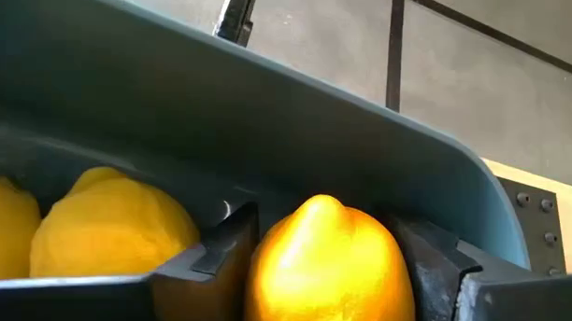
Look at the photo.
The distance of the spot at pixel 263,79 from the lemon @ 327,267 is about 0.05 metres.
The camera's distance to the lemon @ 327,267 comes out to 0.07 metres.
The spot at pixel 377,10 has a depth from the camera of 1.41 metres.
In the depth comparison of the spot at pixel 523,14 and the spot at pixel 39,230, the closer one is the spot at pixel 39,230.
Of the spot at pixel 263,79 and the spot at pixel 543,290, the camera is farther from the spot at pixel 263,79.
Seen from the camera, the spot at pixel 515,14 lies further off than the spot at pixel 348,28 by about 0.45 metres.
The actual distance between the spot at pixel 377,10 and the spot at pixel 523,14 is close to 1.13 metres.
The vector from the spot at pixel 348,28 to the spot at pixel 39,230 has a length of 1.42 metres.
